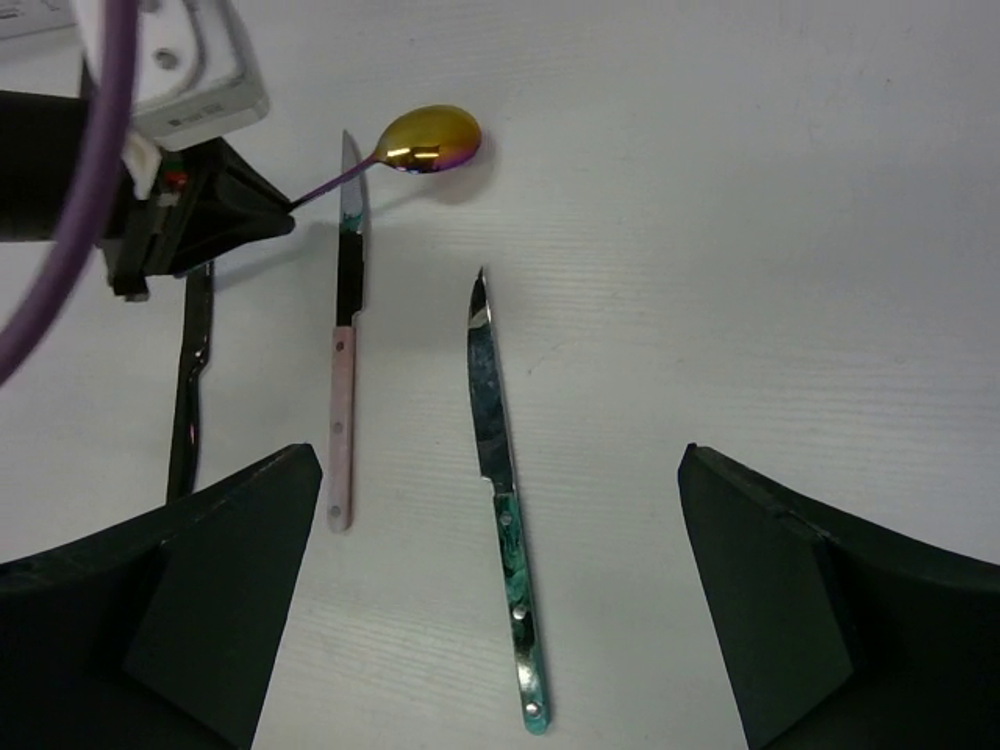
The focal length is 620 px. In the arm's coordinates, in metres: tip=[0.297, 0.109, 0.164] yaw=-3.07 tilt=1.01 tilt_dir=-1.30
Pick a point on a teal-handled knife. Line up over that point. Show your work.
Teal-handled knife: pixel (503, 500)
Where the gripper would land: (599, 454)
Gap right in the picture: about -0.048 m
Gap up in the picture: about -0.023 m
Picture right, in the arm's axes = (cos(yaw), sin(yaw)) = (cos(-3.07), sin(-3.07)) = (-0.997, -0.072)
Picture up, in the arm's axes = (-sin(yaw), cos(yaw)) = (0.072, -0.997)
Move = gap right * picture right + gap up * picture up = -0.048 * (-0.997, -0.072) + (-0.023) * (0.072, -0.997) = (0.046, 0.026) m
Target = tip + move = (0.297, 0.109) + (0.046, 0.026) = (0.343, 0.135) m
Length of the move = sqrt(0.046^2 + 0.026^2) = 0.053 m
Already lined up (within 0.02 m)? 0.053 >= 0.02, so no
